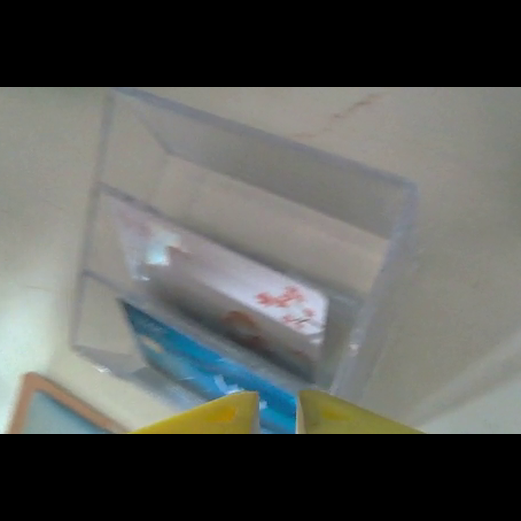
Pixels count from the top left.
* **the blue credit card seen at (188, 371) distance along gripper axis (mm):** 67
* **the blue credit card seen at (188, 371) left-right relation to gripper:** left
